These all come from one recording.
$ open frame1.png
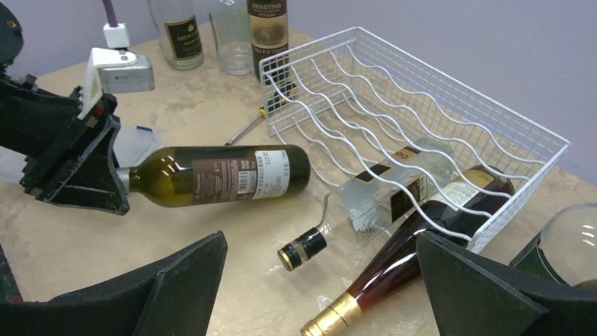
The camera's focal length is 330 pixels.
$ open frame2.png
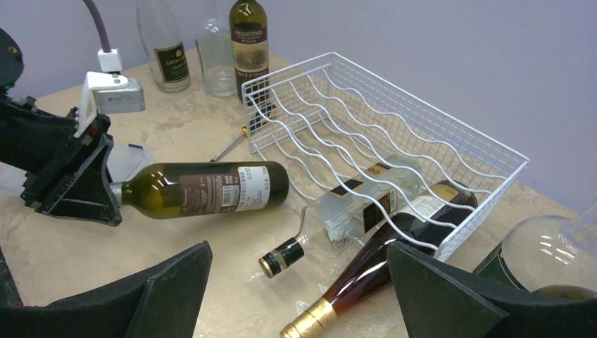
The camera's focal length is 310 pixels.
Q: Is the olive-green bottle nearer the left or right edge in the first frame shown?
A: left
